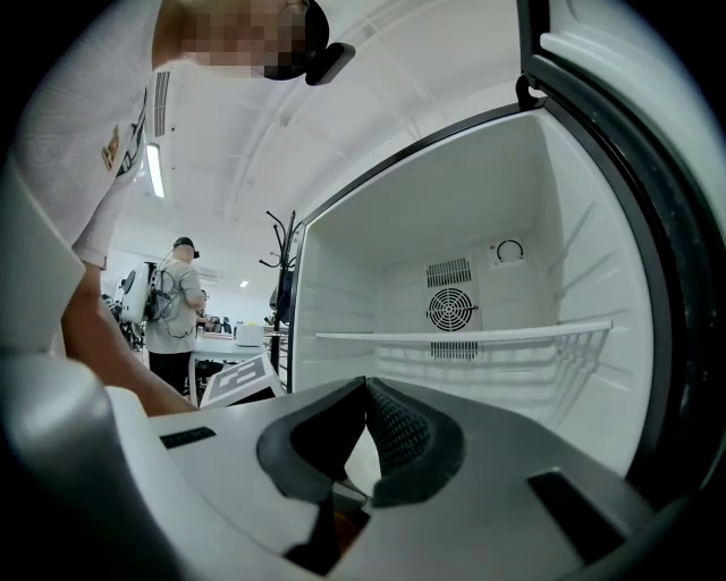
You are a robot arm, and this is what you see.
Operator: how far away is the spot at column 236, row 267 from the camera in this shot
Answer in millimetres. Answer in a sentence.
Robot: The spot at column 236, row 267 has a depth from the camera of 4278 mm.
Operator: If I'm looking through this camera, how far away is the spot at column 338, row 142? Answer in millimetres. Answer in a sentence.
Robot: Looking through the camera, the spot at column 338, row 142 is about 1966 mm away.
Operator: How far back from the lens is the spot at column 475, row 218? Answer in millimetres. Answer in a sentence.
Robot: From the lens, the spot at column 475, row 218 is about 249 mm away.
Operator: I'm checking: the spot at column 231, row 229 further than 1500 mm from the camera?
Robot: yes
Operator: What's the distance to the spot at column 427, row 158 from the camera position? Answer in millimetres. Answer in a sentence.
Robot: The depth at the spot at column 427, row 158 is 171 mm.
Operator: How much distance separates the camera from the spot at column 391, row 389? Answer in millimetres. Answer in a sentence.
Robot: From where the picture was taken, the spot at column 391, row 389 is about 86 mm away.
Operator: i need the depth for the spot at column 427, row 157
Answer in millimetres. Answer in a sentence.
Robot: From the lens, the spot at column 427, row 157 is about 169 mm away.
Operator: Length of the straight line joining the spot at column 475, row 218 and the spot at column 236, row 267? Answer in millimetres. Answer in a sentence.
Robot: Measured point to point, the spot at column 475, row 218 and the spot at column 236, row 267 are 5643 mm apart.
